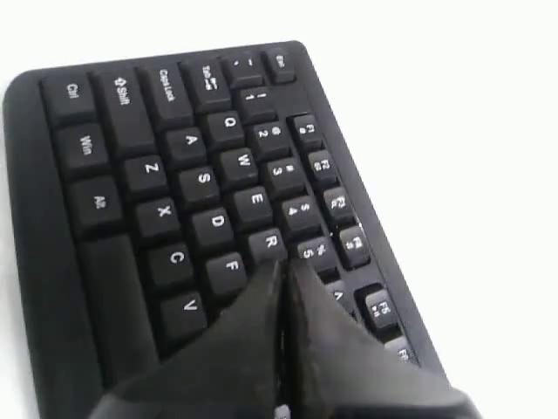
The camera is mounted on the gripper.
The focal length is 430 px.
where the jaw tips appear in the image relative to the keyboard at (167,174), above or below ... below
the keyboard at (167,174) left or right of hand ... left
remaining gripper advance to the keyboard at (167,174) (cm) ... 7.0
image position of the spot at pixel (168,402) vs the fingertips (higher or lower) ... lower
